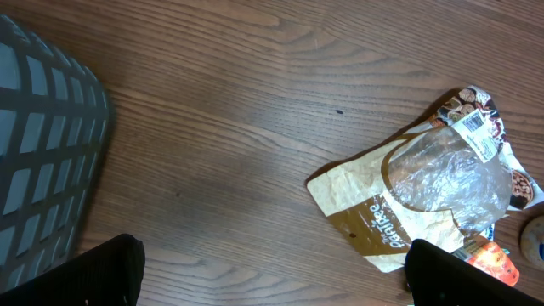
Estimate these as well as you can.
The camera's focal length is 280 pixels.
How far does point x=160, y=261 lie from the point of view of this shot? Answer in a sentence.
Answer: Relative to the camera, point x=160, y=261 sits at a depth of 313 millimeters.
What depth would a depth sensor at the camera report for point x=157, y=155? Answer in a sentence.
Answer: Seen from the camera, point x=157, y=155 lies at a depth of 304 millimeters.
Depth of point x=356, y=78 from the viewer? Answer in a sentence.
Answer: From where the picture was taken, point x=356, y=78 is about 320 millimeters away.
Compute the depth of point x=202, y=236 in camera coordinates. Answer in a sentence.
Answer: Relative to the camera, point x=202, y=236 sits at a depth of 315 millimeters.
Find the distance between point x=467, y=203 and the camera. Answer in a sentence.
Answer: From the viewpoint of this photo, point x=467, y=203 is 281 millimeters away.
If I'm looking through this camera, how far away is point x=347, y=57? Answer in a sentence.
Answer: Point x=347, y=57 has a depth from the camera of 317 millimeters.
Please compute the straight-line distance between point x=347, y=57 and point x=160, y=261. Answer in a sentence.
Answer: In the real scene, point x=347, y=57 and point x=160, y=261 are separated by 317 millimeters, point to point.
